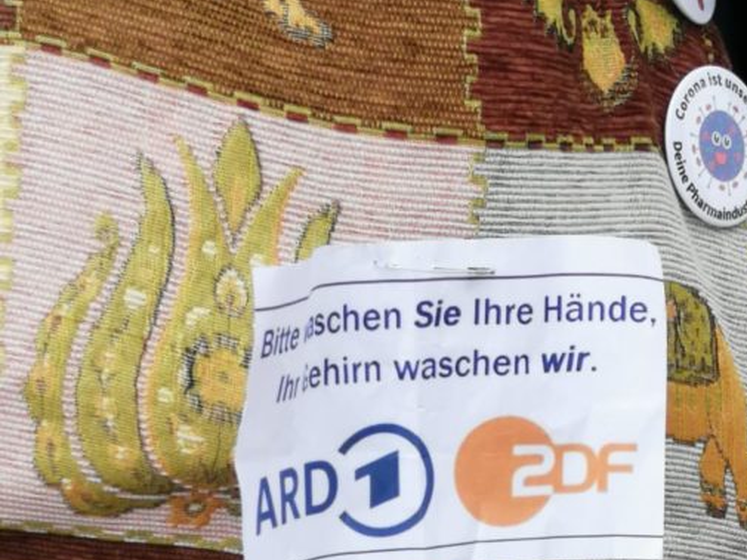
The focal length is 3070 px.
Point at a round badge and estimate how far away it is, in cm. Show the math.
Pixel: (716, 147)
Edges: (706, 67), (728, 226)
Span in the image = √((728 − 706)² + (226 − 67)²) = 161 px
True span ≈ 5.8 cm
Depth = focal length × true span / span in the image = 3070 × 5.8 / 161 = 110.6 cm
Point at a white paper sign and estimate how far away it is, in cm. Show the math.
Pixel: (451, 408)
Edges: (237, 460), (664, 359)
Span in the image = √((664 − 237)² + (460 − 359)²) = 439 px
True span ≈ 15.3 cm
Depth = focal length × true span / span in the image = 3070 × 15.3 / 439 = 107.0 cm
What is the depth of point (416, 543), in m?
1.07
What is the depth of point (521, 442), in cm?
107.3
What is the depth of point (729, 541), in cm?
111.8
